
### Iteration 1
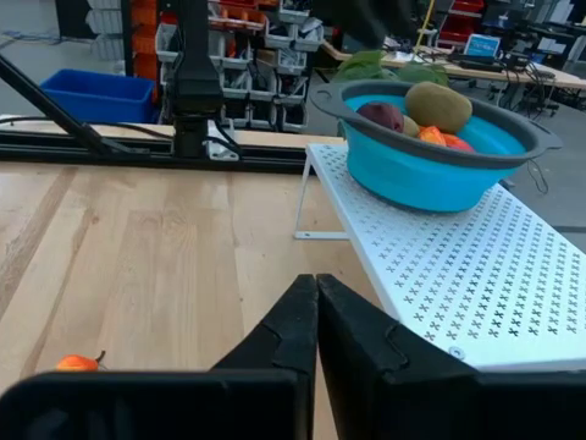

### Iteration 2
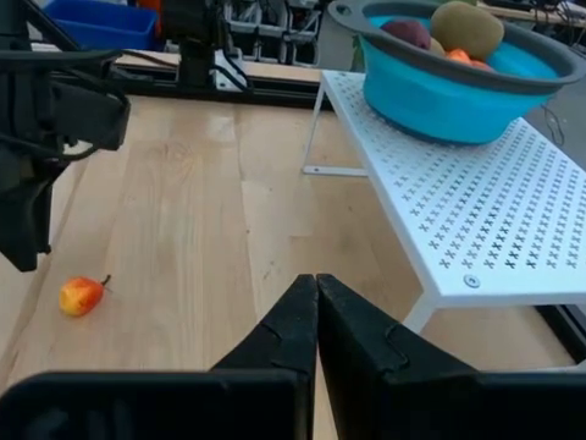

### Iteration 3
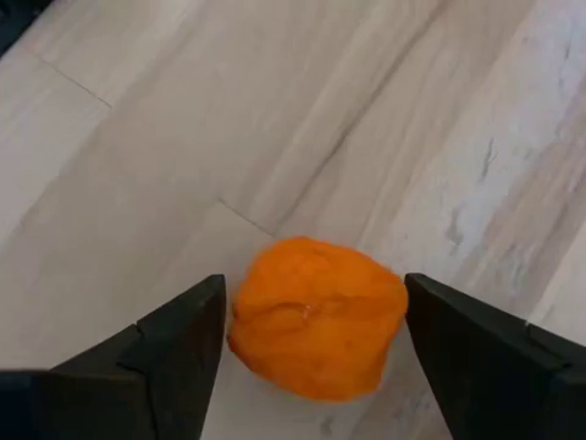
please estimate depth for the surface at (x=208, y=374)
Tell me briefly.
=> 0.087 m from the camera.
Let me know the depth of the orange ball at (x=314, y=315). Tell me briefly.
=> It's 0.085 m away.
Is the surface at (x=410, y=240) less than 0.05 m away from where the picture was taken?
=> no
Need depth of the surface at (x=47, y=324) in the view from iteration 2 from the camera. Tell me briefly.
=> Roughly 0.311 m.
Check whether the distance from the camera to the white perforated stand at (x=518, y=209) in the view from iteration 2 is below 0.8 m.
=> yes
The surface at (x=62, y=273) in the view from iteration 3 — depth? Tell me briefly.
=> Roughly 0.116 m.
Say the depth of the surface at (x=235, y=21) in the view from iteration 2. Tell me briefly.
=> 2.087 m from the camera.
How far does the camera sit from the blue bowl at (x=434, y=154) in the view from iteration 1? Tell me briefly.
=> 0.318 m.
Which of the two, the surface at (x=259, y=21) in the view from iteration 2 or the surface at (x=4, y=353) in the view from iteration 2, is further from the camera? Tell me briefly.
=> The surface at (x=259, y=21) in the view from iteration 2 is further.
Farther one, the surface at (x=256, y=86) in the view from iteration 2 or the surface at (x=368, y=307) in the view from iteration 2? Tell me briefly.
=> The surface at (x=256, y=86) in the view from iteration 2 is further.
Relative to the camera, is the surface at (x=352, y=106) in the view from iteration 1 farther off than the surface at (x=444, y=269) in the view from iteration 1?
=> yes
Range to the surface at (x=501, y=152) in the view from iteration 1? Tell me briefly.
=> 0.413 m or so.
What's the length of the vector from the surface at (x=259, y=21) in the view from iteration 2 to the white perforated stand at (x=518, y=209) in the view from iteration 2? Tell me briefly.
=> ~2.092 m
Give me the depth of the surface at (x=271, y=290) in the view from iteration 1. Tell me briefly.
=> Looks like 0.462 m.
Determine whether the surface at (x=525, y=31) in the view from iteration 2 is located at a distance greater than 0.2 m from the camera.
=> yes
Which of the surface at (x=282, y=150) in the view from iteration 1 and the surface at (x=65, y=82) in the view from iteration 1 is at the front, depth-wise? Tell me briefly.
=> The closer one is the surface at (x=282, y=150) in the view from iteration 1.
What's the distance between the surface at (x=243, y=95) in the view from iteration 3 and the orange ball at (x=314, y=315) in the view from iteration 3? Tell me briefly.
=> It's about 0.076 m.
